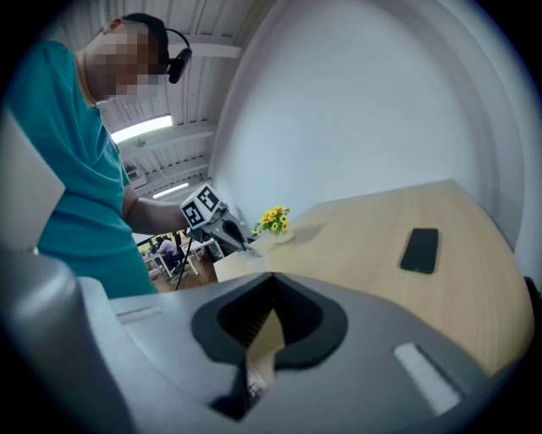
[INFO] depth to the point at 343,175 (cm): 88
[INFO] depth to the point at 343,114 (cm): 66
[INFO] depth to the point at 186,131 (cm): 198
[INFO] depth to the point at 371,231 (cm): 36
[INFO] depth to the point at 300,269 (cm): 35
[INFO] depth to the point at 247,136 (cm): 161
